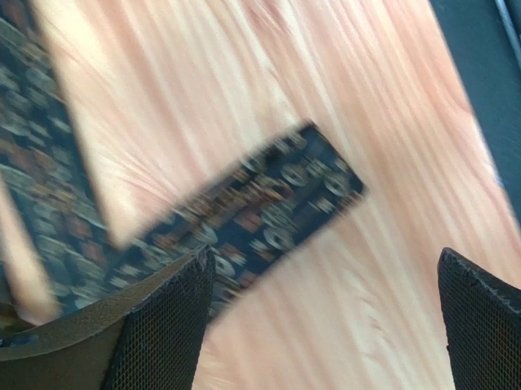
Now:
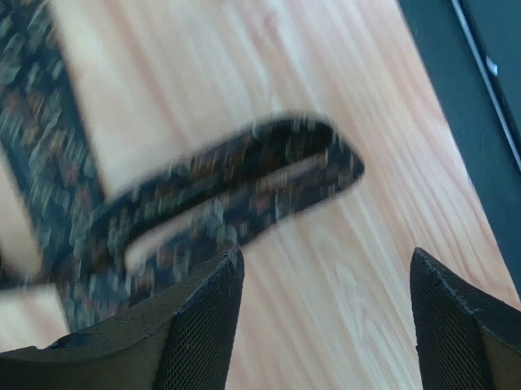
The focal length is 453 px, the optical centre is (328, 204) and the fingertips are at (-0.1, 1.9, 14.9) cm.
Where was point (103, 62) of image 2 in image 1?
[105, 69]
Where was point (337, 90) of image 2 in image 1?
[346, 77]
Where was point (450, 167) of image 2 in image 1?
[475, 166]
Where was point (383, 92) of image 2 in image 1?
[400, 79]
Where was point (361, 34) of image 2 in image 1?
[375, 9]
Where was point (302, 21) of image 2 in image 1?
out of view
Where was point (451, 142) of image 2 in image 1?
[478, 136]
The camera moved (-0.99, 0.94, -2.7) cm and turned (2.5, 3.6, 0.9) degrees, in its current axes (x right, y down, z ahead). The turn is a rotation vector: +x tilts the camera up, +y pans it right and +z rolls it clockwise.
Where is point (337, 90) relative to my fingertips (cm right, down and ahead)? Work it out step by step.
Same point in image 1: (346, 77)
Lens distortion: small
Corrected for the turn = (346, 77) rotated by (-2.5, -3.6, -0.9) degrees = (316, 98)
Disparity in x = 316 - 337 = -21 px
Pixels from centre = 316 - 328 = -12 px
Depth = (focal length · move right - pixels from centre · move ahead) / disparity = (453 · (-0.99) - (-12) · (-2.7)) / (-21) = (-448.47 - 32.4) / (-21) = -480.87 / (-21) = 22.9 cm
Right of the camera = (x - centre x) · depth / focal length = (337 - 328) · 22.9 / 453 = 0.5 cm
Down from the camera = (y - centre y) · depth / focal length = (90 - 204) · 22.9 / 453 = -5.8 cm
Offset = (right, down, depth) - fingertips = (0.5, -5.8, 22.9) - (-0.1, 1.9, 14.9) = (0.6, -7.7, 8.0) cm
Between the fingers? no
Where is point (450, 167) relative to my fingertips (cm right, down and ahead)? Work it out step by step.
Same point in image 1: (475, 166)
Lens distortion: small
Corrected for the turn = (475, 166) rotated by (-2.5, -3.6, -0.9) degrees = (443, 184)
Disparity in y = 184 - 167 = 17 px
Pixels from centre = 184 - 204 = -20 px
Depth = (focal length · move down - pixels from centre · move ahead) / disparity = (453 · 0.94 - (-20) · (-2.7)) / 17 = (425.82 - 54) / 17 = 371.82 / 17 = 21.9 cm
Right of the camera = (x - centre x) · depth / focal length = (450 - 328) · 21.9 / 453 = 5.9 cm
Down from the camera = (y - centre y) · depth / focal length = (167 - 204) · 21.9 / 453 = -1.8 cm
Offset = (right, down, depth) - fingertips = (5.9, -1.8, 21.9) - (-0.1, 1.9, 14.9) = (6.0, -3.7, 7.0) cm
Between the fingers? no
